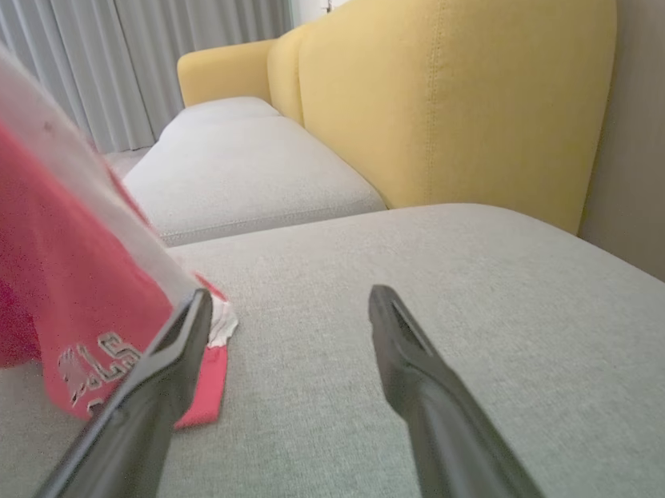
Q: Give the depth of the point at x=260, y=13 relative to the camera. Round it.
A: approximately 133 inches
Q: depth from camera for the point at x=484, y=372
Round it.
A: approximately 10 inches
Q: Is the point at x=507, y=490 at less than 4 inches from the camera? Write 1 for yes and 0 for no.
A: 1
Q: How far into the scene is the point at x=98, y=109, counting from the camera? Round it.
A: approximately 130 inches
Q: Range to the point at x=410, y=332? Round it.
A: approximately 4 inches
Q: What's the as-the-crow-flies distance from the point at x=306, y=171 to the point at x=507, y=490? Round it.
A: approximately 29 inches
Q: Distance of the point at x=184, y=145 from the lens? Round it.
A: approximately 43 inches
